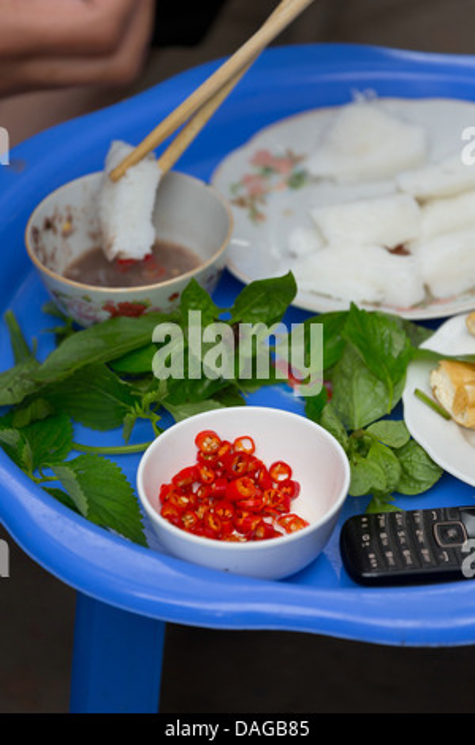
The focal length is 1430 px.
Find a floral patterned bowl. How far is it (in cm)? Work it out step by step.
Pixel: (83, 235)
Endpoints: (30, 259), (231, 229)
Apparent size = √((231 − 30)² + (259 − 229)²) = 203 px
Real size ≈ 11.7 cm
Depth = focal length × real size / apparent size = 1430 × 11.7 / 203 = 82.4 cm
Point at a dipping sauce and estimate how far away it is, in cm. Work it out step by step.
Pixel: (132, 268)
Endpoints: (64, 275), (200, 260)
Apparent size = √((200 − 64)² + (275 − 260)²) = 137 px
Real size ≈ 7.8 cm
Depth = focal length × real size / apparent size = 1430 × 7.8 / 137 = 81.4 cm
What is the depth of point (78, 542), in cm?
65.0
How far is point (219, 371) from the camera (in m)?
0.71
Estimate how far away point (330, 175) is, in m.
0.91
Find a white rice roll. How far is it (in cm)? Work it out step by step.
Pixel: (361, 276)
Endpoints: (295, 267), (421, 282)
Apparent size = √((421 − 295)² + (282 − 267)²) = 127 px
Real size ≈ 7.2 cm
Depth = focal length × real size / apparent size = 1430 × 7.2 / 127 = 81.1 cm
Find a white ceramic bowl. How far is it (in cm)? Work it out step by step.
Pixel: (271, 447)
Endpoints: (138, 485), (347, 490)
Apparent size = √((347 − 138)² + (490 − 485)²) = 209 px
Real size ≈ 10.0 cm
Depth = focal length × real size / apparent size = 1430 × 10.0 / 209 = 68.4 cm
